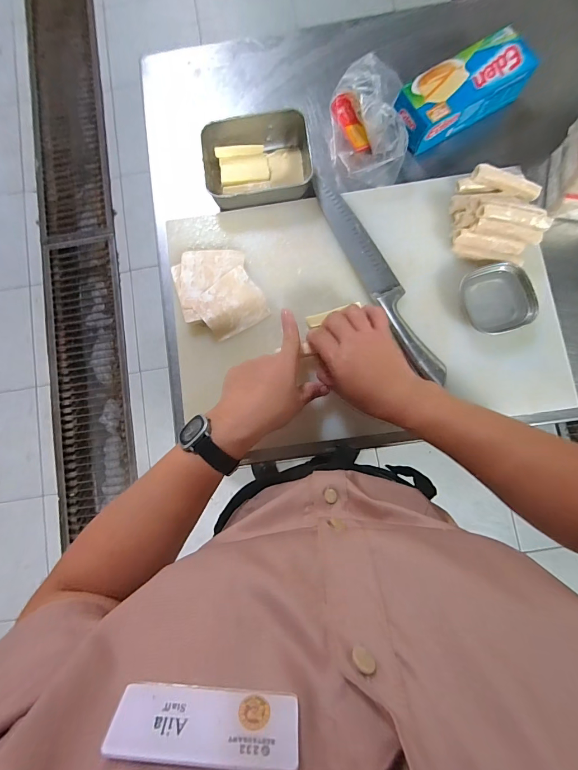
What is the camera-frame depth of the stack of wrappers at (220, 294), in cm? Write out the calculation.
Opposite edges: (187, 251), (230, 337)
Actual size across the view ≈ 11.9 cm
Size in the image = √((230 − 187)² + (337 − 251)²) = 96 px
Focal length ≈ 360 px
Distance from the camera = focal length × actual size / size in the image = 360 × 11.9 / 96 = 44.6 cm
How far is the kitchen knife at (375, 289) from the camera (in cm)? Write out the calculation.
Opposite edges: (315, 177), (443, 386)
Actual size across the view ≈ 29.7 cm
Size in the image = √((443 − 315)² + (386 − 177)²) = 245 px
Distance from the camera = focal length × actual size / size in the image = 360 × 29.7 / 245 = 43.6 cm
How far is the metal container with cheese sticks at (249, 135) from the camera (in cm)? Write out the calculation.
Opposite edges: (203, 168), (310, 151)
Actual size across the view ≈ 13.9 cm
Size in the image = √((310 − 203)² + (168 − 151)²) = 108 px
Distance from the camera = focal length × actual size / size in the image = 360 × 13.9 / 108 = 46.3 cm
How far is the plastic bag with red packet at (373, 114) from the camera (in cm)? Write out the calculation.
Opposite edges: (359, 58), (375, 187)
Actual size across the view ≈ 16.7 cm
Size in the image = √((375 − 359)² + (187 − 58)²) = 130 px
Distance from the camera = focal length × actual size / size in the image = 360 × 16.7 / 130 = 46.2 cm
